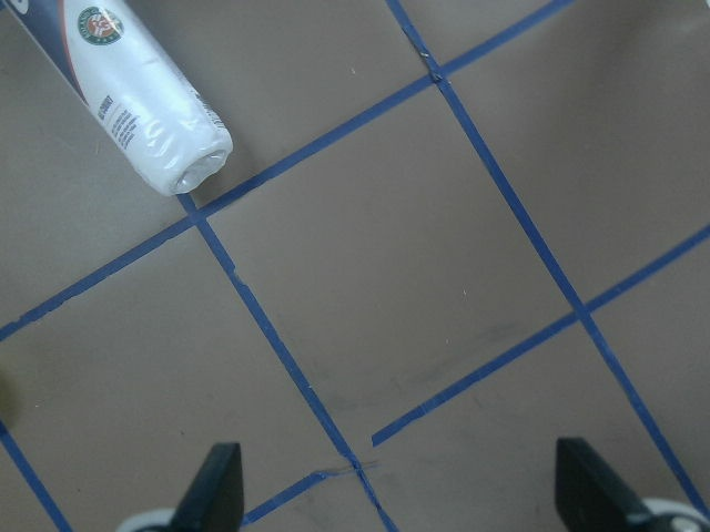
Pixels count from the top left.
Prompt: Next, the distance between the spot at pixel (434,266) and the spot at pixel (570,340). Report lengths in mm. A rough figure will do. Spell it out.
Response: one hundred thirty-six millimetres

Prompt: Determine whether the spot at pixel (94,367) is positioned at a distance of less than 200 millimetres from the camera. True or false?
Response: false

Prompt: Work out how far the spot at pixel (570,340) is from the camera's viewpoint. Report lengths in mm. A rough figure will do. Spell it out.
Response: four hundred forty-eight millimetres

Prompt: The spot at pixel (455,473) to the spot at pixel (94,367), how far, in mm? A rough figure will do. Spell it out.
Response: three hundred twenty-five millimetres

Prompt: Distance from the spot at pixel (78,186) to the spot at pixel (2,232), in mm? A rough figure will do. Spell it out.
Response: seventy-five millimetres

